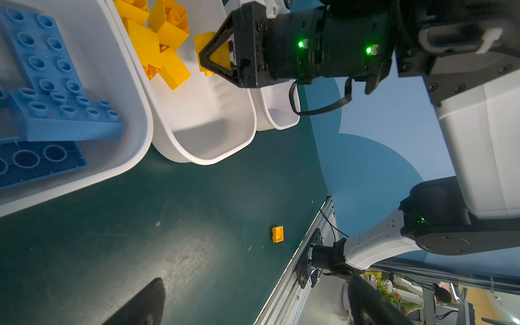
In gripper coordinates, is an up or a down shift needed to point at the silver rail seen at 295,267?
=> To aim directly at the silver rail seen at 295,267, the end effector must shift, in its own frame, down.
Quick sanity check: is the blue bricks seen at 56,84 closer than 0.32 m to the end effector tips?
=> yes
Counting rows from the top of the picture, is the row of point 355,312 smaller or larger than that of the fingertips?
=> The row number is larger for point 355,312.
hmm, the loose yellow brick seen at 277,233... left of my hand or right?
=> right
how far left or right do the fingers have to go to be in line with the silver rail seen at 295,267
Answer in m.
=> 0.107 m to the right or so.
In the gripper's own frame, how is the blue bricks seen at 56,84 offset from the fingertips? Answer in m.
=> The fingertips will meet the blue bricks seen at 56,84 after a gripper-frame move of 0.165 m to the left, 0.083 m up and 0.109 m forward.
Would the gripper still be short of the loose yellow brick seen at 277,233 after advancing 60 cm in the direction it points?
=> no
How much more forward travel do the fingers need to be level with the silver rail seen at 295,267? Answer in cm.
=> Approx. 27.2 cm.
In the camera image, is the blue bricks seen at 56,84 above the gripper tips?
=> Yes.
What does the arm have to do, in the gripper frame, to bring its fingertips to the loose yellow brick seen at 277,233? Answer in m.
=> Go 0.053 m to the right, 0.215 m down and 0.259 m forward.
